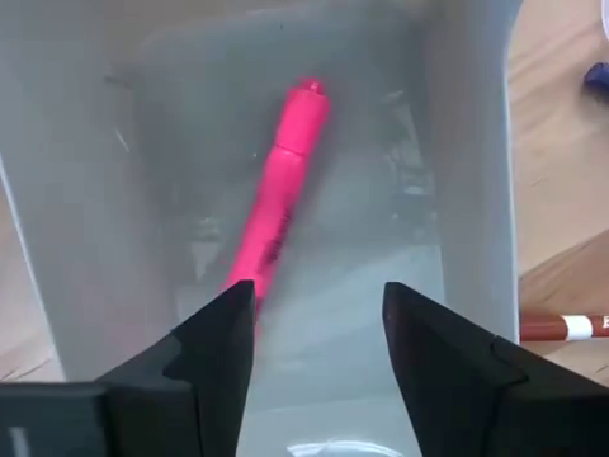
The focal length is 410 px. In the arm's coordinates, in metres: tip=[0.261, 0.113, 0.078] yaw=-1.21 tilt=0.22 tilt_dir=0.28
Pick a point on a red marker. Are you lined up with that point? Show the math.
Red marker: pixel (604, 325)
Where the gripper would land: (310, 254)
Gap right in the picture ≈ 0.132 m
Gap up in the picture ≈ -0.032 m
Picture right, in the arm's axes = (cos(yaw), sin(yaw)) = (cos(-1.21), sin(-1.21)) = (0.353, -0.936)
Picture up, in the arm's axes = (-sin(yaw), cos(yaw)) = (0.936, 0.353)
Move = gap right × picture right + gap up × picture up = 0.132 × (0.353, -0.936) + (-0.032) × (0.936, 0.353) = (0.017, -0.135) m
New position = tip + move = (0.261, 0.113) + (0.017, -0.135) = (0.278, -0.022) m
Length of the move = √(0.017² + (-0.135)²) = 0.136 m
Lined up (within 0.02 m)? 0.136 ≥ 0.02, so no
